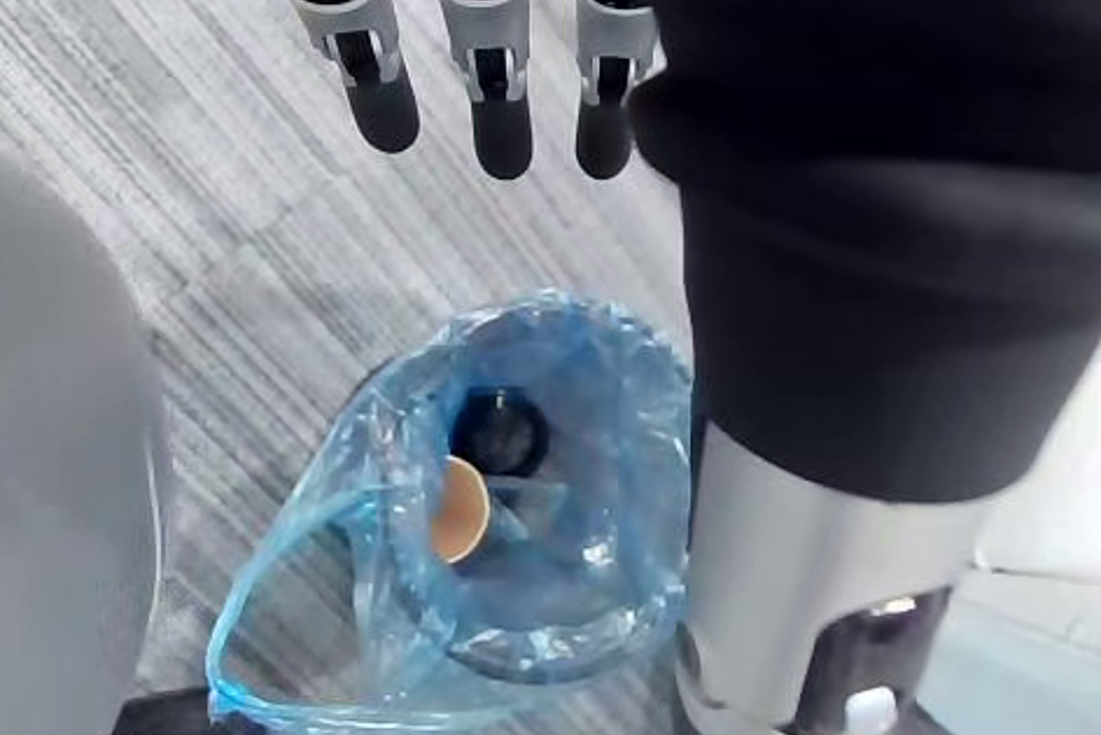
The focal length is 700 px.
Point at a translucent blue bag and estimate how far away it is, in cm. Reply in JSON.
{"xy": [435, 663], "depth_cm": 36.3}
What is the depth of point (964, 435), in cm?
7.2
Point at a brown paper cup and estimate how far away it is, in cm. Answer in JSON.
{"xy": [465, 512], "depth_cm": 48.6}
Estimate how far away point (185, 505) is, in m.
0.518
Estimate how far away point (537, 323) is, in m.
0.434
